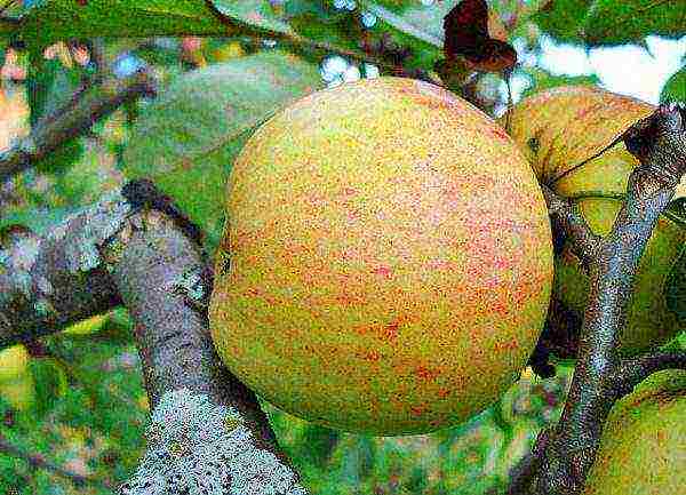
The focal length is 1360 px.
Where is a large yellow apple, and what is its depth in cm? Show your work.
Location: (382, 260)
Endpoints: (348, 428), (416, 81)
Size in the image = sqrt((416 - 348)**2 + (428 - 81)**2) = 354 px
Actual size ~ 7.7 cm
Distance from the camera = focal length * actual size / size in the image = 1360 * 7.7 / 354 = 29.6 cm
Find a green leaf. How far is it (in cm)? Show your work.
Location: (210, 127)
Endpoints: (156, 182), (288, 54)
Size in the image = sqrt((288 - 156)**2 + (182 - 54)**2) = 184 px
Actual size ~ 4.9 cm
Distance from the camera = focal length * actual size / size in the image = 1360 * 4.9 / 184 = 36.2 cm
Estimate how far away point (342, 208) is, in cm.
29.1
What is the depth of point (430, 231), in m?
0.290
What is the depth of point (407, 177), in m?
0.293
